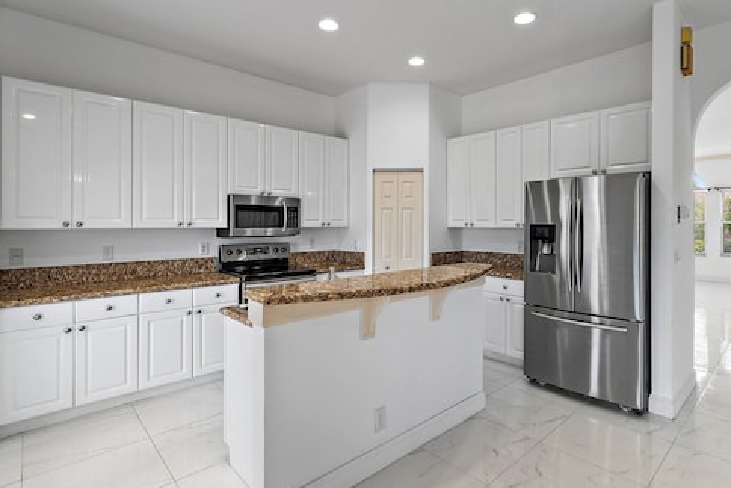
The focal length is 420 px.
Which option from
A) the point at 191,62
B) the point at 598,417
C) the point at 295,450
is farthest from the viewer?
the point at 191,62

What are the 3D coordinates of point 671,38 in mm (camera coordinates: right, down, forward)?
(2195, -1475, 2769)

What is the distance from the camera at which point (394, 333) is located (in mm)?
2526

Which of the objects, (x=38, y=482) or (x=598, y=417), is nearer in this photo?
(x=38, y=482)

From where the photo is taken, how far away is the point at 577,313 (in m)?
3.29

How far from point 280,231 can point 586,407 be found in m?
3.24

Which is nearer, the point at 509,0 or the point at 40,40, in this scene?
the point at 509,0

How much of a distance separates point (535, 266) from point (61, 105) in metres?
3.98

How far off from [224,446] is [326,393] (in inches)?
42.6

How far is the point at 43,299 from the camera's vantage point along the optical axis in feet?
10.0

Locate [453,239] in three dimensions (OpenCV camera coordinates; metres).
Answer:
(1.11, -0.06, 5.12)

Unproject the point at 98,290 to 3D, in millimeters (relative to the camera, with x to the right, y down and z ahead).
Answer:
(-1948, 335, 3330)

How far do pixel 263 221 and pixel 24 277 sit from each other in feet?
6.19

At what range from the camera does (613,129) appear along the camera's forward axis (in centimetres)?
349

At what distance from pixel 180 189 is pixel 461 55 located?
2.88m

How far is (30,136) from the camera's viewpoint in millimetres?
3228

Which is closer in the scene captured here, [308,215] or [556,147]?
[556,147]

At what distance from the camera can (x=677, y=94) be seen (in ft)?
9.43

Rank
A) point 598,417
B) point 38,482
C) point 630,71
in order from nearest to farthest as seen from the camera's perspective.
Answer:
1. point 38,482
2. point 598,417
3. point 630,71

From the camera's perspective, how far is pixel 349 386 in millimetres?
2317

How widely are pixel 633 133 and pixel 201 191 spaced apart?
12.7ft

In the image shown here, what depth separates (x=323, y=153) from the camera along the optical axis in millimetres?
4877

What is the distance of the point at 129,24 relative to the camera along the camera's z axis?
3.55m
